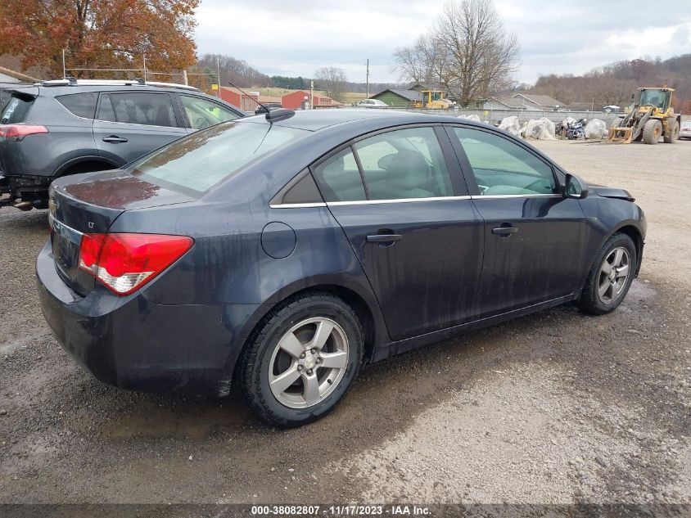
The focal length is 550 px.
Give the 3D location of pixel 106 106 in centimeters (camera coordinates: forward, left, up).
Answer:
(654, 285, 182)

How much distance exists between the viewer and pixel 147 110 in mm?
6865

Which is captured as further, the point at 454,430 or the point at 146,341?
the point at 454,430

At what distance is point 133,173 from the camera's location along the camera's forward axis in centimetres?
327

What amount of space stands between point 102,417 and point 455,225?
2213mm

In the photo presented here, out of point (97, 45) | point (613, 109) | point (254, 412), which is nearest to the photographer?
point (254, 412)

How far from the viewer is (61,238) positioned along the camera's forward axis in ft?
9.07

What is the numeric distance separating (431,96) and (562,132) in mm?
19861

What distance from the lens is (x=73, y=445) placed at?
2671 millimetres

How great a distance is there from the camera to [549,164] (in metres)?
3.86

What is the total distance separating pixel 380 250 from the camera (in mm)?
2910

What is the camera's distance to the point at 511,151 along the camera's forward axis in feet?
12.3

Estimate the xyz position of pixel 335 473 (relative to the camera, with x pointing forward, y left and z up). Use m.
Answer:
(2.53, 0.05, -0.99)

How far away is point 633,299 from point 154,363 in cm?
425

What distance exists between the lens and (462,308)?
3387 mm

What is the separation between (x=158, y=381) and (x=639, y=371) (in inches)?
118

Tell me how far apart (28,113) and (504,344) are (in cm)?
559

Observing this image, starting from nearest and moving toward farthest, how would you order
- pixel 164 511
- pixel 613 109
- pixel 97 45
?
pixel 164 511, pixel 97 45, pixel 613 109

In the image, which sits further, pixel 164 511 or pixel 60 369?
pixel 60 369

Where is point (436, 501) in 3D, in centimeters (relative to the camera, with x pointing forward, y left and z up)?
(238, -40, -105)

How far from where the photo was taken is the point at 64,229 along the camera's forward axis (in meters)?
2.71

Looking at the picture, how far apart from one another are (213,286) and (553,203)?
2471 millimetres

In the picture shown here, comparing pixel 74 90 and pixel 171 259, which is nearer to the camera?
pixel 171 259
